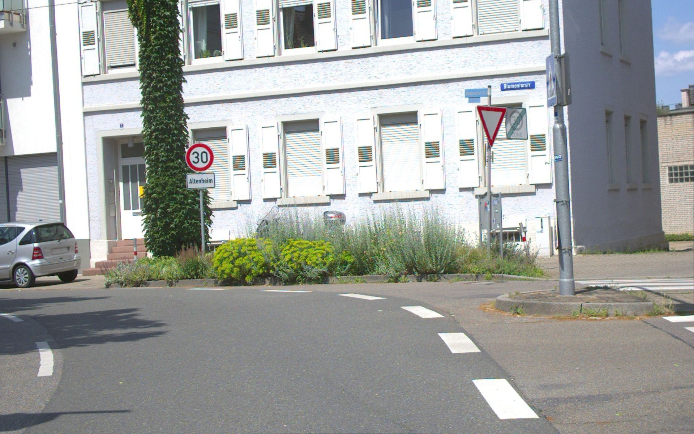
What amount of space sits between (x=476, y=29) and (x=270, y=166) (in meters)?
6.24

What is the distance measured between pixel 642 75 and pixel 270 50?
1111 centimetres

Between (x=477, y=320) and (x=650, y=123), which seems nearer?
(x=477, y=320)

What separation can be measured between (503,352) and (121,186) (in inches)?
932

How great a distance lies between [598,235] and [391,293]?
39.4ft

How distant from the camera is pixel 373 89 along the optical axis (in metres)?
30.1

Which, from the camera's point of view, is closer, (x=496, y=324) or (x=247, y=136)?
(x=496, y=324)

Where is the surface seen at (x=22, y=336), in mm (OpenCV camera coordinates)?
(-3707, 1415, 14251)

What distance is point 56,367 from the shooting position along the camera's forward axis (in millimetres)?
11060

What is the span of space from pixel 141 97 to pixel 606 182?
1220 centimetres

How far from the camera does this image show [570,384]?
9.12 m

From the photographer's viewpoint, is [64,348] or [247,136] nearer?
[64,348]

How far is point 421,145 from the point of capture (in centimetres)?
2980

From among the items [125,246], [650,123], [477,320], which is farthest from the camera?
[650,123]

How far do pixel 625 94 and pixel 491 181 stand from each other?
614 cm

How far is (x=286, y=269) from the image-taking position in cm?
2319

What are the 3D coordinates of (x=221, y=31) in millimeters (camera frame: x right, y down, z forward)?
(-3341, -4870, 33514)

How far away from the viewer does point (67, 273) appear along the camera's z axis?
29689 mm

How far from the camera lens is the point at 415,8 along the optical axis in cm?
3355

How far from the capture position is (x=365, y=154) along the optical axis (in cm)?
3017

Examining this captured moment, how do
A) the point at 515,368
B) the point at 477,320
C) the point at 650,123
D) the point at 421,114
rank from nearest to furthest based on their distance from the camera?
1. the point at 515,368
2. the point at 477,320
3. the point at 421,114
4. the point at 650,123

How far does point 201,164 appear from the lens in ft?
83.8

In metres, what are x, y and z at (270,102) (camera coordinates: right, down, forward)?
(-1.87, -2.74, 31.14)
